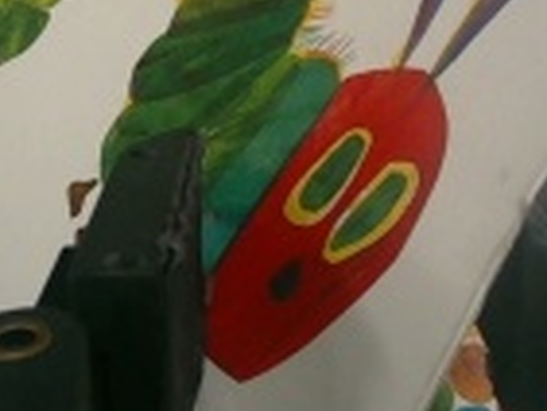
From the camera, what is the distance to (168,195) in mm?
87

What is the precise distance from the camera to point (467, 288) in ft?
0.27

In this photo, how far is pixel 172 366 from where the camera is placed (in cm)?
7.7

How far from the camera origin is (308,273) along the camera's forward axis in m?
0.10

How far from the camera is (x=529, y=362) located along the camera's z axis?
0.270ft

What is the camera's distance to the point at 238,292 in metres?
0.10

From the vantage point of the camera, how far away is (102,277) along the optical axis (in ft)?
0.24

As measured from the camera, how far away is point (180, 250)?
0.263 feet

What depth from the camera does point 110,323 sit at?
75 mm
